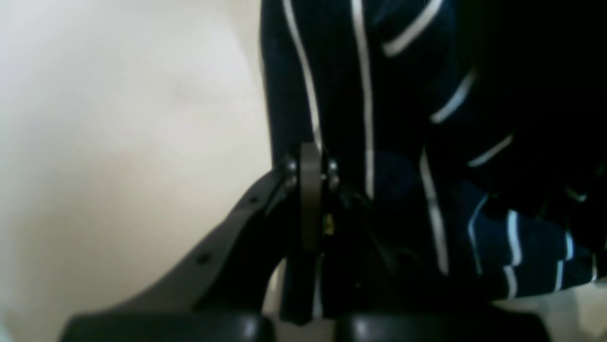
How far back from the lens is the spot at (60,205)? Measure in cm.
11.5 cm
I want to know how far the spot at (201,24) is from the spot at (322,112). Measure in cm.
6.8 cm
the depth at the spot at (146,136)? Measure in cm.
11.7 cm
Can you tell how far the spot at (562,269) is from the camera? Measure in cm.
13.5 cm
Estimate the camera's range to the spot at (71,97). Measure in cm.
11.3 cm
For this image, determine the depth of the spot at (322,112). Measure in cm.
12.3 cm
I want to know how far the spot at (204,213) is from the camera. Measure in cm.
11.8 cm
